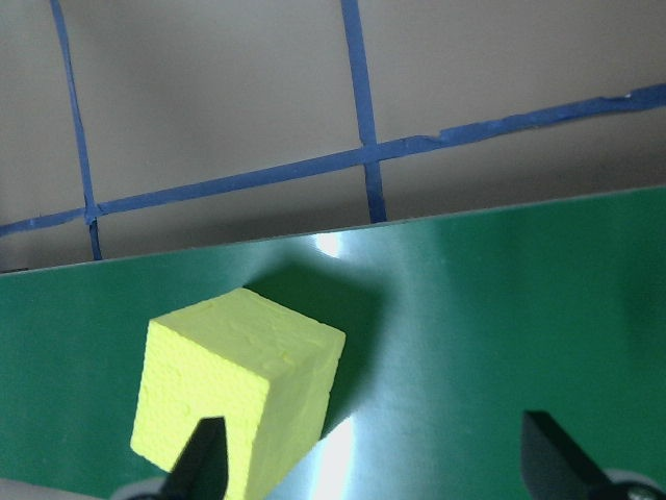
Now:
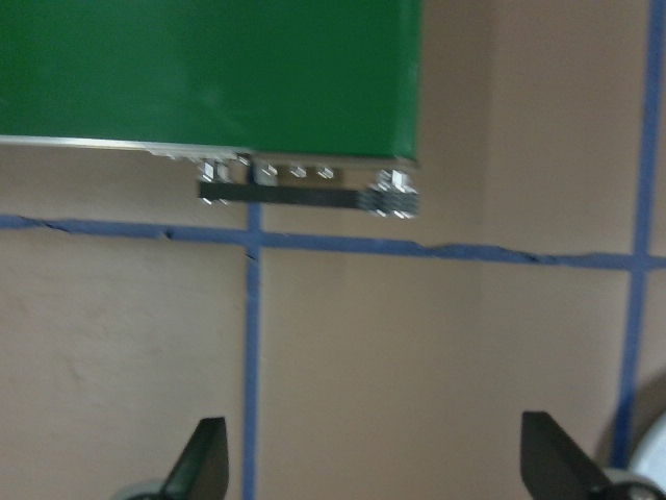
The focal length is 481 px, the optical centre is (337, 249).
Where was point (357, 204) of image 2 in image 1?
out of view
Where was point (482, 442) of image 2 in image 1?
out of view
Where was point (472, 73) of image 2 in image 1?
out of view
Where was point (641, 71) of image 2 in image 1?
out of view
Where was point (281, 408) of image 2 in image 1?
out of view
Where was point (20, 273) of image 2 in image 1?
out of view
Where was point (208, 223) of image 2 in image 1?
out of view
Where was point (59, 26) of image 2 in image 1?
out of view
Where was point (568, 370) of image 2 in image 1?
out of view
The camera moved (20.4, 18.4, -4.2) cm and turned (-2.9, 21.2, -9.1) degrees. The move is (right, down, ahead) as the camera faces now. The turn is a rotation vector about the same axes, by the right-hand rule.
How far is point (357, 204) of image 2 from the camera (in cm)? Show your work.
Same point in image 1: out of view, so can't triangulate
Depth by eye ~ 26.6 cm
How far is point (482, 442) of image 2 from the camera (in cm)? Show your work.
Same point in image 1: out of view, so can't triangulate
Depth by eye ~ 31.7 cm
